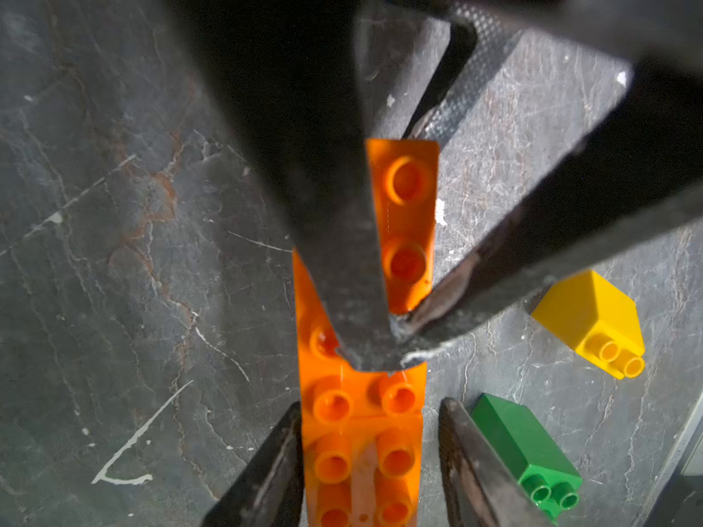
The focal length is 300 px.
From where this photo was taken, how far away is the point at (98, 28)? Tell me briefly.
Its depth is about 3.7 inches.

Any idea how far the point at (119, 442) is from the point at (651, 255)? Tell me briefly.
Approximately 10.4 inches.

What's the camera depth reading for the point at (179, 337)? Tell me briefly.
Depth: 5.1 inches.

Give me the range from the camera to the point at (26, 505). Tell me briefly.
I'd estimate 5.8 inches.

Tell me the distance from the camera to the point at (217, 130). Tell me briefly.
4.2 inches, roughly.

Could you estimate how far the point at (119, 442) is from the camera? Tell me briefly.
5.6 inches, roughly.

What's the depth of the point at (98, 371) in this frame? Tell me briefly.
It's roughly 5.1 inches from the lens.

